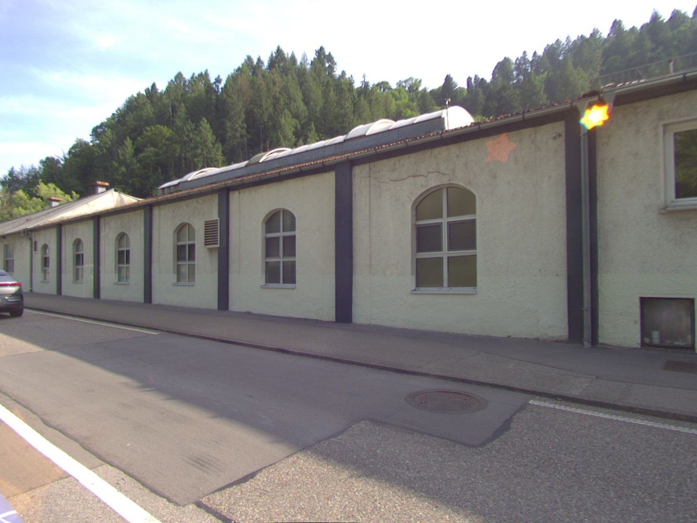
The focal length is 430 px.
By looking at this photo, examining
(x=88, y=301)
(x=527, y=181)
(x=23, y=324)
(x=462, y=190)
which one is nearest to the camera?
(x=527, y=181)

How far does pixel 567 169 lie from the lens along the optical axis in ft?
25.8

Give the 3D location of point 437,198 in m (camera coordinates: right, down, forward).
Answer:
(1.90, -1.33, 9.53)

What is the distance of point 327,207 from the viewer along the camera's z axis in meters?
11.2

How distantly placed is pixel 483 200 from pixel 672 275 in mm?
3180

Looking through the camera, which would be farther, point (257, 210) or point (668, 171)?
point (257, 210)

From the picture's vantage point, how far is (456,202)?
30.3 ft

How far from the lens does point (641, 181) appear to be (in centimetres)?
727

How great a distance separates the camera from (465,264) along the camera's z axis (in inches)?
358

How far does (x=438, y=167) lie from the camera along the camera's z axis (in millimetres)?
9306

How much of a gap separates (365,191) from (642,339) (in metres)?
6.01

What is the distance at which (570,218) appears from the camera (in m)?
7.82

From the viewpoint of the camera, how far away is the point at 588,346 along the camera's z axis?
296 inches

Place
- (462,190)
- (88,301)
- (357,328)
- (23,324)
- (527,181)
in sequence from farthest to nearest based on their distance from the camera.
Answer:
(88,301), (23,324), (357,328), (462,190), (527,181)

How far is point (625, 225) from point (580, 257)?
0.80 metres

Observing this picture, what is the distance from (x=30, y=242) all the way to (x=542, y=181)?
28924mm

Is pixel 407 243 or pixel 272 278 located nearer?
pixel 407 243

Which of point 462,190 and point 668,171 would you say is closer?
point 668,171

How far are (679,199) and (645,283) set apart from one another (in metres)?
1.35

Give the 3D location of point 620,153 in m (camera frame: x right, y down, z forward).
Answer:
(4.40, -1.72, 7.43)

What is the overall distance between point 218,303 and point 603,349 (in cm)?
1042

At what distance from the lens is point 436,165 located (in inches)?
369

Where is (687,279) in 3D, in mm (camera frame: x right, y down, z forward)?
(5053, 259, 6909)
